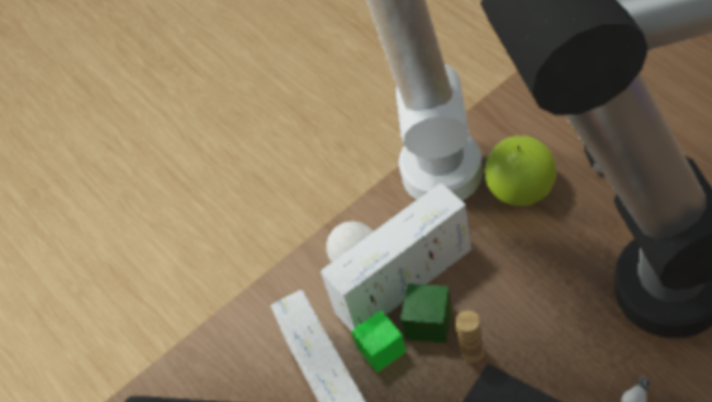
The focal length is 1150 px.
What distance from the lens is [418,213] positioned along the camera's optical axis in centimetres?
122.0

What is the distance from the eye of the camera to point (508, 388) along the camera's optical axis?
118.2 centimetres

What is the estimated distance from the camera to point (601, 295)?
48.43 inches

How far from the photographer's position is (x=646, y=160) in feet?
3.109

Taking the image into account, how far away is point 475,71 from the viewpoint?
245.0cm

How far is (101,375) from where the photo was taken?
85.43 inches

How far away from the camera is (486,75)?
8.003 feet

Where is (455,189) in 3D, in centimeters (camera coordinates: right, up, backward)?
(11.3, 1.3, -130.4)

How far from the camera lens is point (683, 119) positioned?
1345mm

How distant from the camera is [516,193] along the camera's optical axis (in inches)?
49.86
